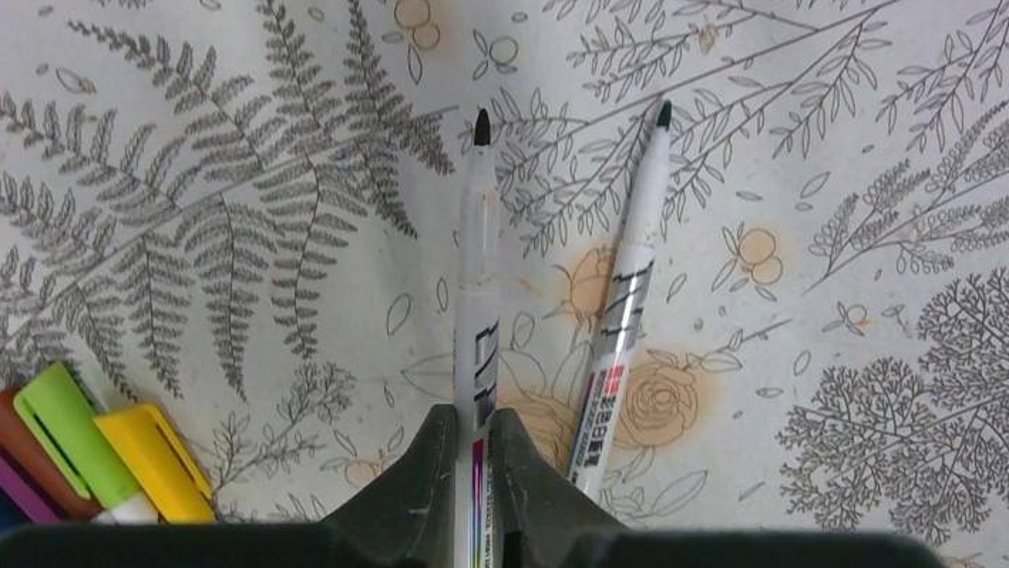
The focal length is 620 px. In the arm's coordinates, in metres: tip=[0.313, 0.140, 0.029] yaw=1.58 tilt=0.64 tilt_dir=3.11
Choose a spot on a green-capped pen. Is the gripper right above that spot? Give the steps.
Green-capped pen: pixel (53, 407)
Spot straight below the gripper: (474, 389)
Gap right in the image ~ -0.112 m
Gap up in the image ~ 0.001 m
Image right, in the arm's axes = (cos(yaw), sin(yaw)) = (cos(1.58), sin(1.58)) = (-0.009, 1.000)
Image up, in the arm's axes = (-sin(yaw), cos(yaw)) = (-1.000, -0.009)
Move = gap right * image right + gap up * image up = -0.112 * (-0.009, 1.000) + 0.001 * (-1.000, -0.009) = (0.000, -0.112) m
New position = tip + move = (0.313, 0.140) + (0.000, -0.112) = (0.313, 0.028) m
Distance to move = sqrt(0.000**2 + (-0.112)**2) = 0.112 m
Lined up (within 0.02 m)? 0.112 >= 0.02, so no
